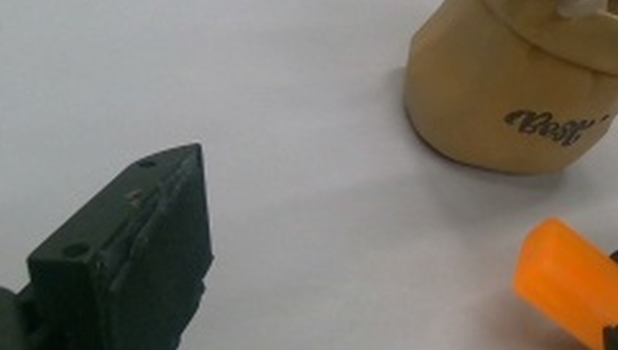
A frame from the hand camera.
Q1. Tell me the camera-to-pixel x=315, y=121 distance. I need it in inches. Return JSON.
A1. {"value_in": 8.3}

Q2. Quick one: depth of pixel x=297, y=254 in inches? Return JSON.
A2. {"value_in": 6.8}

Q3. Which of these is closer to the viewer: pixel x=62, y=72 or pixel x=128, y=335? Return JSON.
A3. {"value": "pixel x=128, y=335"}

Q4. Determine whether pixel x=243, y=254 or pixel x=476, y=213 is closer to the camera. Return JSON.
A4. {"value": "pixel x=243, y=254"}

